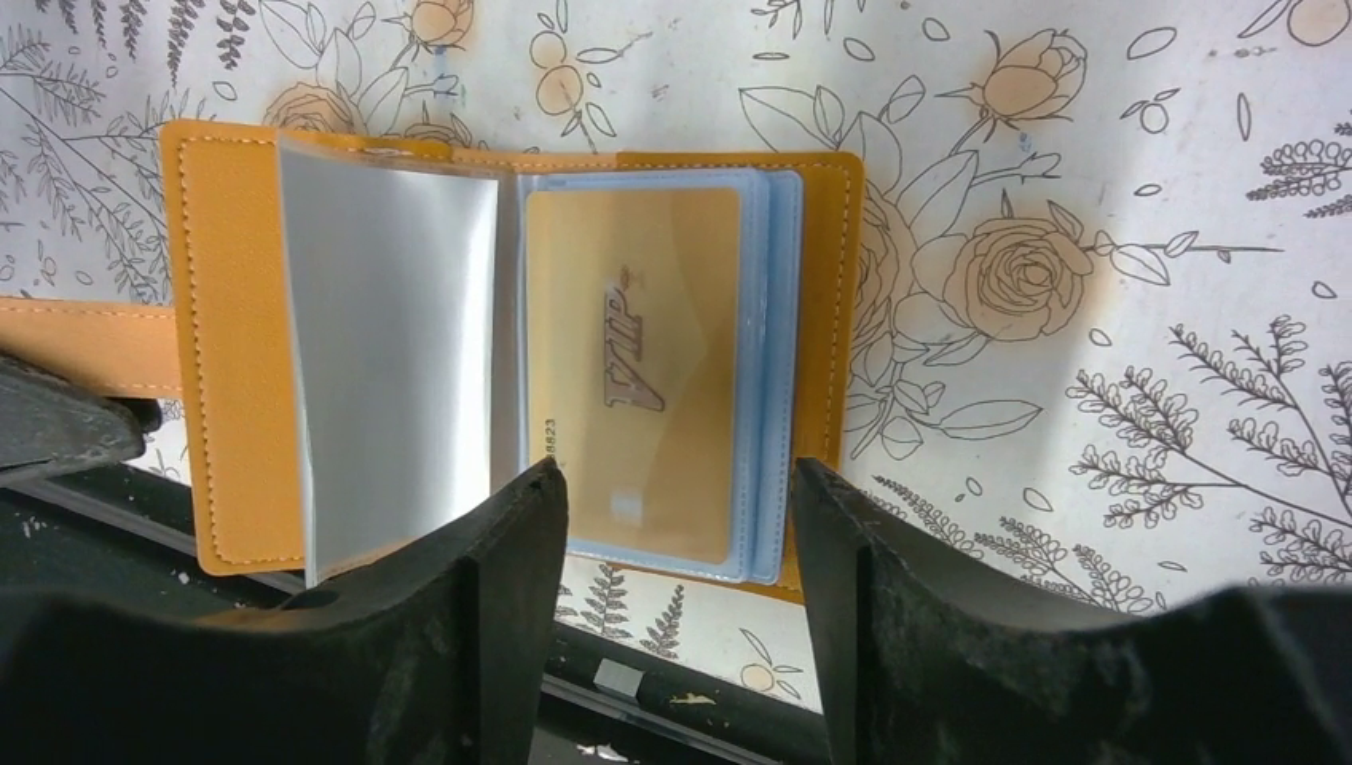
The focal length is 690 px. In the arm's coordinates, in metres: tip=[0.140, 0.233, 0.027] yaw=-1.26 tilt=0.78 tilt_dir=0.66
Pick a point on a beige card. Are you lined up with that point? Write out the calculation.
Beige card: pixel (635, 353)
Spot straight below the gripper: (691, 465)
Error right in the picture ≈ -0.013 m
Error up in the picture ≈ 0.026 m
Picture right, in the arm's axes = (cos(yaw), sin(yaw)) = (cos(-1.26), sin(-1.26)) = (0.306, -0.952)
Picture up, in the arm's axes = (-sin(yaw), cos(yaw)) = (0.952, 0.306)
Move = error right × picture right + error up × picture up = -0.013 × (0.306, -0.952) + 0.026 × (0.952, 0.306) = (0.021, 0.020) m
Target = tip + move = (0.140, 0.233) + (0.021, 0.020) = (0.161, 0.253) m
Length of the move = √(0.021² + 0.020²) = 0.029 m
Lined up (within 0.02 m)? 0.029 ≥ 0.02, so no
